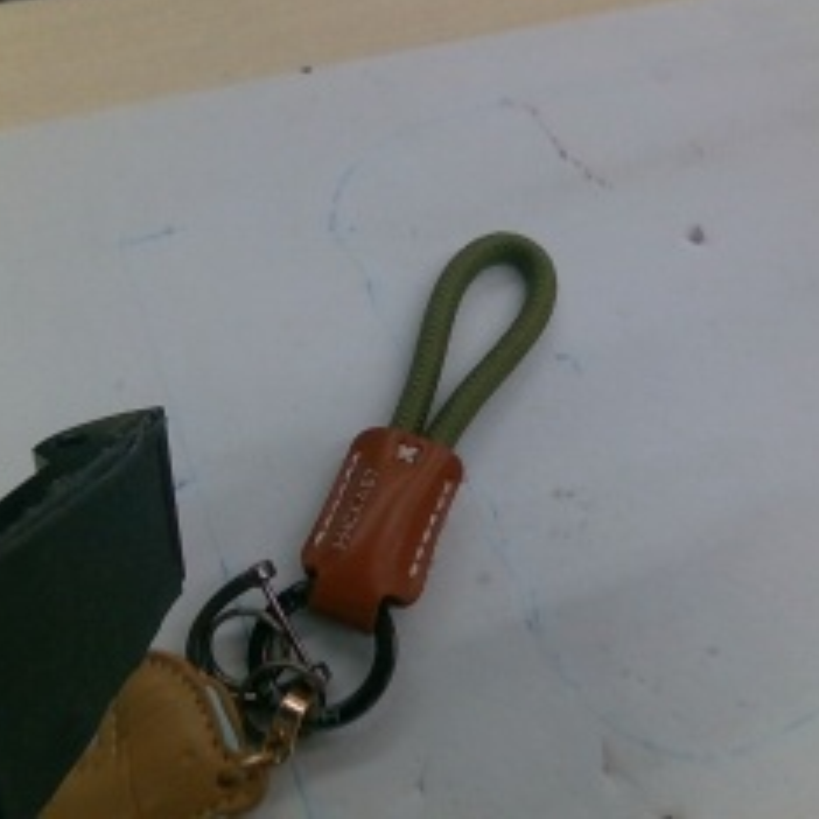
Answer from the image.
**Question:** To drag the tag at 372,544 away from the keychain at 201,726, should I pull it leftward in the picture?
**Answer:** no

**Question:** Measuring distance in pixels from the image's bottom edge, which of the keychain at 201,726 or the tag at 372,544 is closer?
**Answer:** the keychain

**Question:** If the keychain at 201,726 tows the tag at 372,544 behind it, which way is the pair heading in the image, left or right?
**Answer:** left

